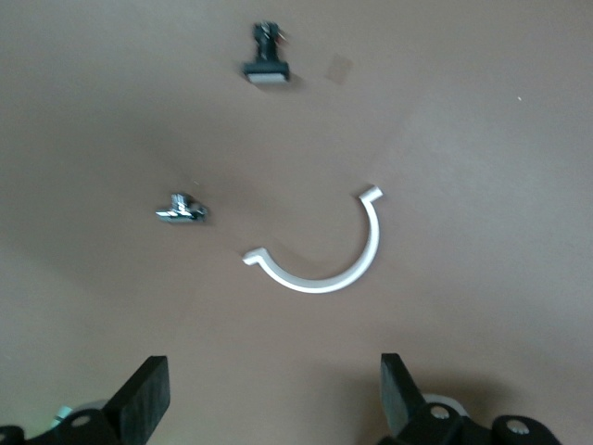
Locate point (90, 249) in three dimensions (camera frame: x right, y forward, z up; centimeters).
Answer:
(-29.2, 49.7, -3.3)

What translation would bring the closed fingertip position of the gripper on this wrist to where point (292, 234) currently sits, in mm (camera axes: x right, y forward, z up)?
(1, 313, 52)

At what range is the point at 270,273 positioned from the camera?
0.47m

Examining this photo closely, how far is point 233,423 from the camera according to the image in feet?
1.84

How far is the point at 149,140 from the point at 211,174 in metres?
0.09

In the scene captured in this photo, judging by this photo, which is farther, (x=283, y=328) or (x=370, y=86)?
(x=283, y=328)

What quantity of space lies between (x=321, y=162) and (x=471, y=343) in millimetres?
330

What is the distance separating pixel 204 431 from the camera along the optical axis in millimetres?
569

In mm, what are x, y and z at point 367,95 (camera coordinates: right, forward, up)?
(81, 427, 157)

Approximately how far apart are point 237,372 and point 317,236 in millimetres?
243

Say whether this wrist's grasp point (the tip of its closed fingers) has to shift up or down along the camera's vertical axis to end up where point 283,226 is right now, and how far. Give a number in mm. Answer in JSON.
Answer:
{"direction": "up", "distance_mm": 62}

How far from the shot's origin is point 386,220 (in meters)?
0.47

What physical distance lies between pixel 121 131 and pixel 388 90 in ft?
1.10

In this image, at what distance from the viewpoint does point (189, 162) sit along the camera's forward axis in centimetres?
45.9

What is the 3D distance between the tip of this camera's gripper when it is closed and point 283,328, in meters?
0.36

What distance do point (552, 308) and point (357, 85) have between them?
39.6cm

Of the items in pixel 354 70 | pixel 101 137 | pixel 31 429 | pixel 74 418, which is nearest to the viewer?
pixel 74 418

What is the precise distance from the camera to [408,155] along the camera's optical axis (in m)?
0.44

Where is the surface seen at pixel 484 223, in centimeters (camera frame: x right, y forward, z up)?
(23.8, 46.0, 0.3)

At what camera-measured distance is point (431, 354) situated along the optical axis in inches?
20.14

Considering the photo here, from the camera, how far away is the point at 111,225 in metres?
0.49

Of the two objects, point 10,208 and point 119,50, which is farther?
point 10,208

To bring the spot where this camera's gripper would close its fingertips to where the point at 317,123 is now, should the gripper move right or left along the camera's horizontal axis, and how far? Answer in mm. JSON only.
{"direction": "right", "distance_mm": 32}

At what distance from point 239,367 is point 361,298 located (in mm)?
212

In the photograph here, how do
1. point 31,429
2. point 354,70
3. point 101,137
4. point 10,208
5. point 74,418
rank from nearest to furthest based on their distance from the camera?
point 74,418, point 354,70, point 101,137, point 10,208, point 31,429

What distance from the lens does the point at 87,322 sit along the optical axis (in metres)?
0.53

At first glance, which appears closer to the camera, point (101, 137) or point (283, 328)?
point (101, 137)
